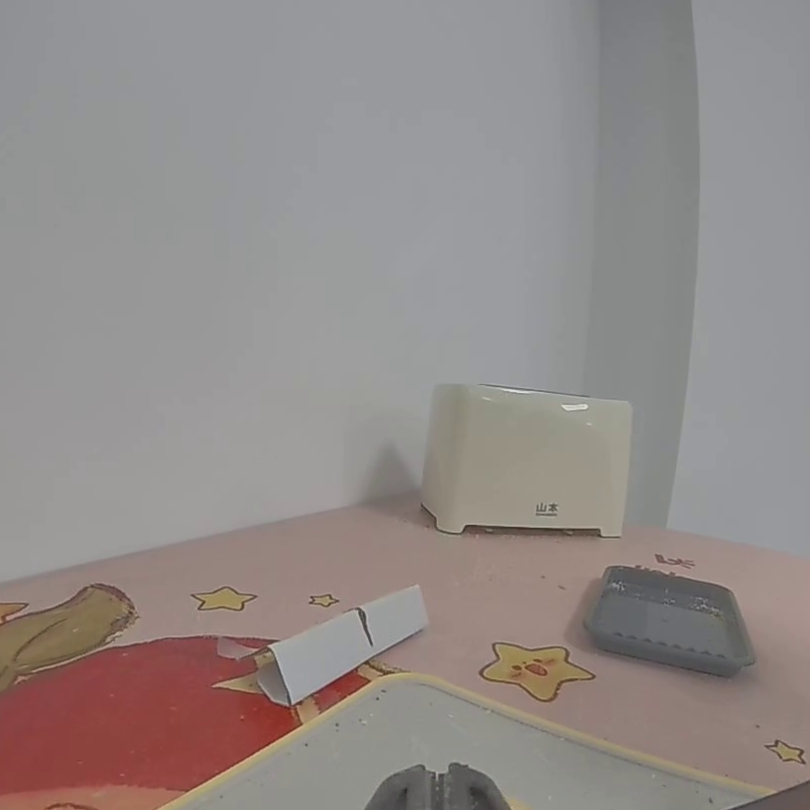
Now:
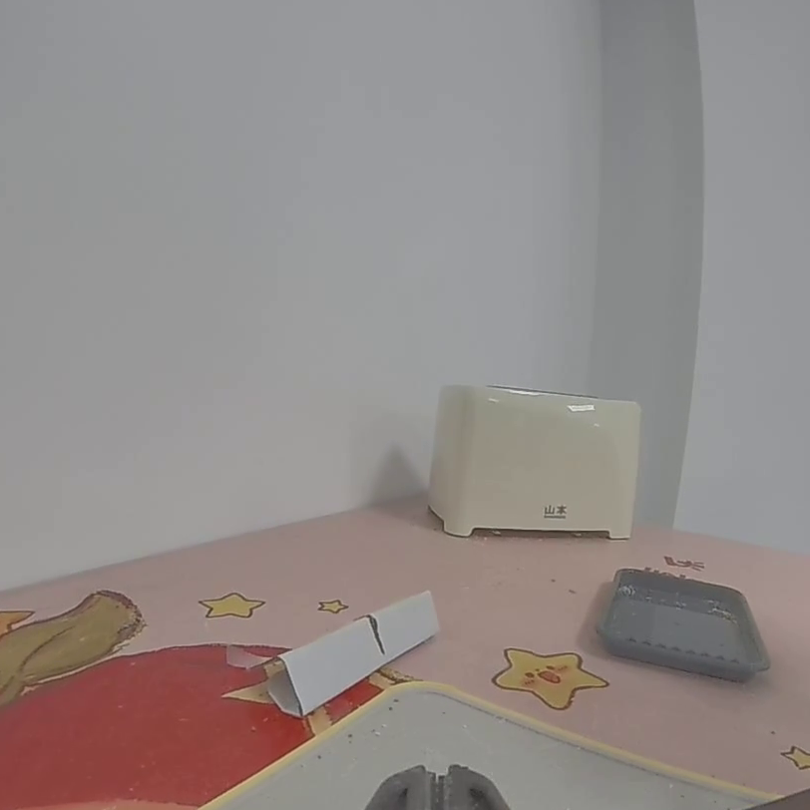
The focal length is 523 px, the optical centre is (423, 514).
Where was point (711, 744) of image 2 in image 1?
[696, 736]
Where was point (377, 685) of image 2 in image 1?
[365, 676]
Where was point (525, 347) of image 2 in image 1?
[519, 347]
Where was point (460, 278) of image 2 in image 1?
[454, 278]
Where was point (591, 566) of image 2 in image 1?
[581, 562]
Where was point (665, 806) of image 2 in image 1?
[649, 795]
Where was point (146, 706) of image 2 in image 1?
[137, 695]
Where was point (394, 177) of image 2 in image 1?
[389, 176]
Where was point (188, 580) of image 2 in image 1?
[180, 573]
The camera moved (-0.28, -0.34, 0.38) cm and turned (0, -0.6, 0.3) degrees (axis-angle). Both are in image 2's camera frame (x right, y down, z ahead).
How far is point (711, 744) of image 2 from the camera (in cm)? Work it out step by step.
Match in image 1: (696, 736)
Lens distortion: too large to triangulate
Depth ≈ 21.1 cm
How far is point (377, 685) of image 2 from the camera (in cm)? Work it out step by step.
Match in image 1: (365, 676)
Lens distortion: small
Corrected for the turn = (365, 676) rotated by (0, 0.6, -0.3) degrees = (371, 676)
Parallax in y = 676 − 685 = -9 px, too small to triangulate
Depth ≈ 25.1 cm
